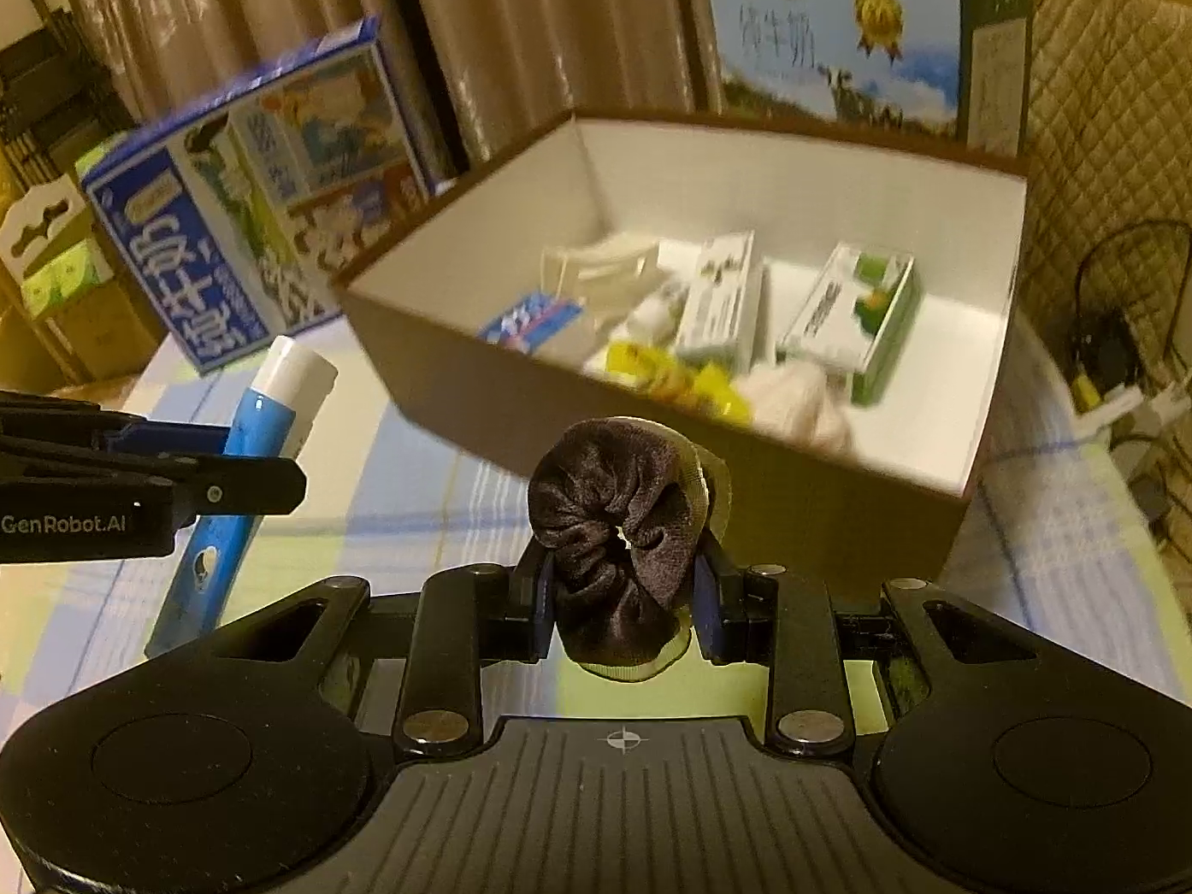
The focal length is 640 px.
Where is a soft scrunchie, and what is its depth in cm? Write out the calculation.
Position in the image: (616, 497)
Endpoints: (592, 669), (630, 418)
Size in the image = sqrt((630 - 592)^2 + (669 - 418)^2) = 254 px
Actual size: about 5.2 cm
Distance = focal length * actual size / size in the image = 640 * 5.2 / 254 = 13.1 cm
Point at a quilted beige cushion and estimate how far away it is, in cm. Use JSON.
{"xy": [1125, 65], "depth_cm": 48.0}
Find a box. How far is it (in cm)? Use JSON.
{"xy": [854, 31], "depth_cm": 42.0}
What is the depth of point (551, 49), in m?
1.37
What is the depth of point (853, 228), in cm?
40.6
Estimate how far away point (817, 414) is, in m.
0.31
